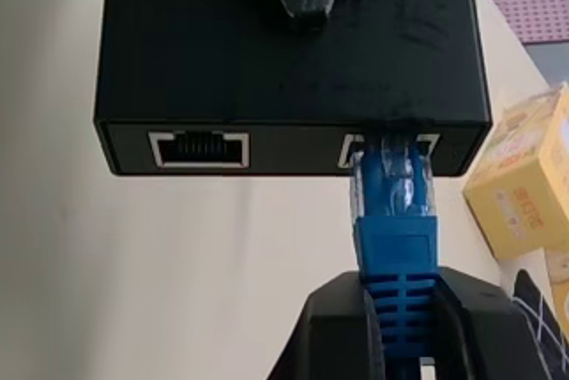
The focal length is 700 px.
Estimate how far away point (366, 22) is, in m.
0.107
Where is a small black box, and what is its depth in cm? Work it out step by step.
Location: (212, 89)
Edge pixels: (105, 23), (476, 25)
Span in the image = √((476 − 105)² + (25 − 23)²) = 371 px
Real span ≈ 5.7 cm
Depth = focal length × real span / span in the image = 700 × 5.7 / 371 = 10.8 cm
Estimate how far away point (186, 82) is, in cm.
10.2
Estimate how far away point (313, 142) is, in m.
0.107
